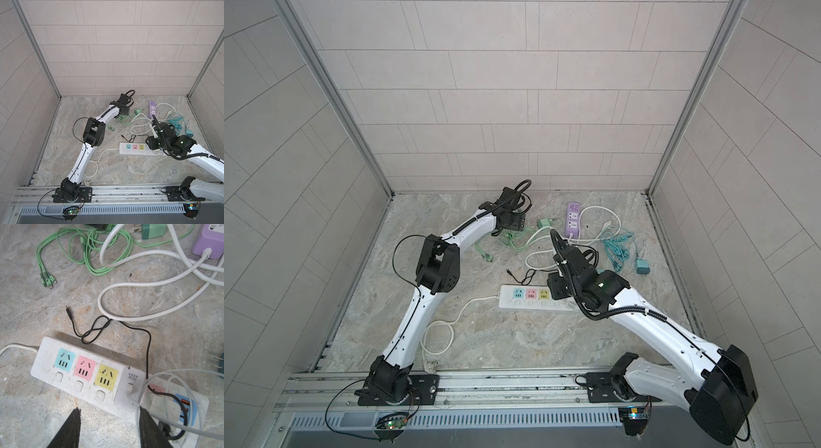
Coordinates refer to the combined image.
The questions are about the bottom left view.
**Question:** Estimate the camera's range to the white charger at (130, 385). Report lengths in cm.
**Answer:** 15.6 cm.

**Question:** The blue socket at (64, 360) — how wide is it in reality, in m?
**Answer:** 0.033 m.

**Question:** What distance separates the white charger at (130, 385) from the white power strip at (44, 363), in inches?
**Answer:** 6.7 in.

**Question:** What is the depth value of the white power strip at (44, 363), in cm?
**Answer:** 24.0 cm.

